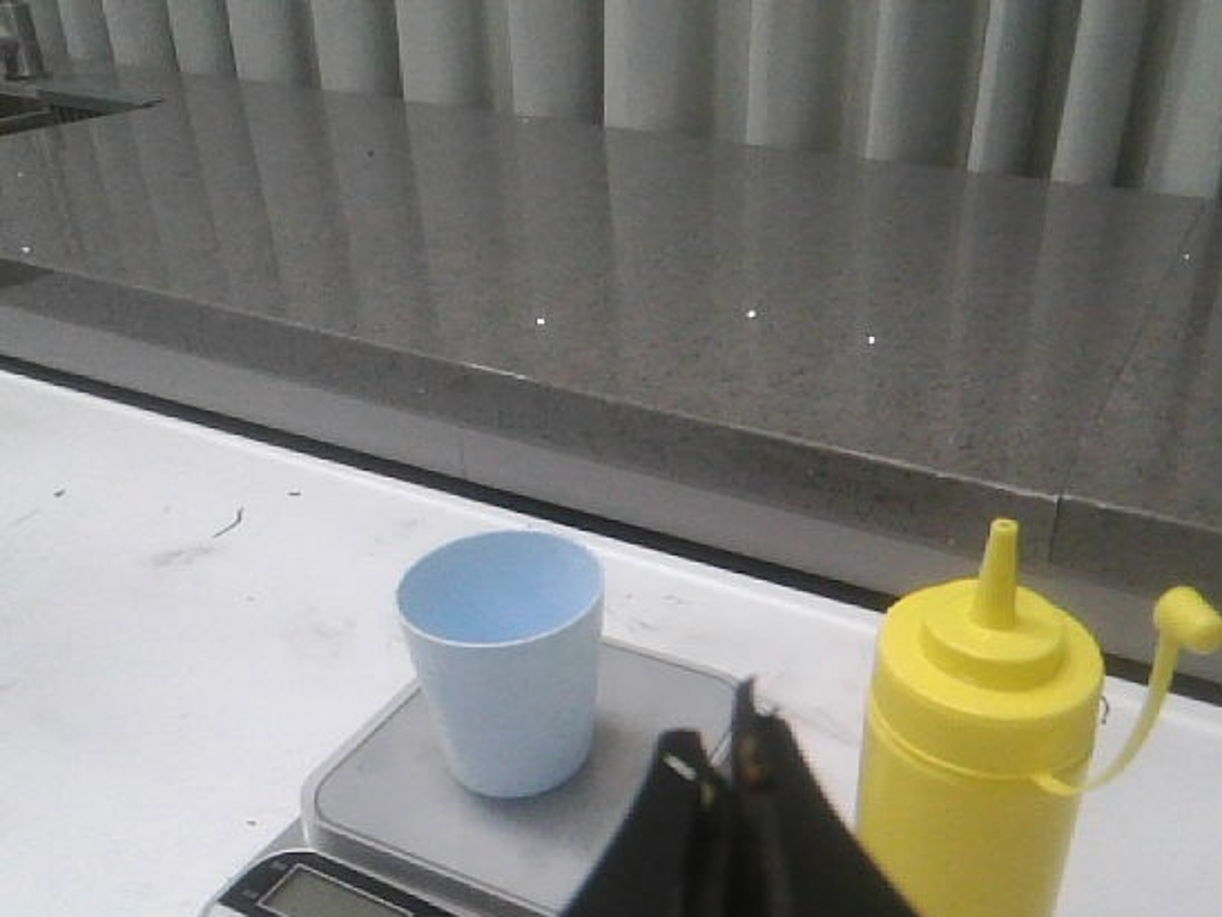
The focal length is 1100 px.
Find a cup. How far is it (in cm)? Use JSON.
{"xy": [502, 607], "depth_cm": 42.8}
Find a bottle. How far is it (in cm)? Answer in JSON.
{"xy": [988, 679], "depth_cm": 28.9}
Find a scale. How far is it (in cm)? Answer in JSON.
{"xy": [393, 904], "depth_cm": 39.9}
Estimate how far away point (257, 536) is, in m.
0.662
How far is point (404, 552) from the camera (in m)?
0.649
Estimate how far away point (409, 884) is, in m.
0.405
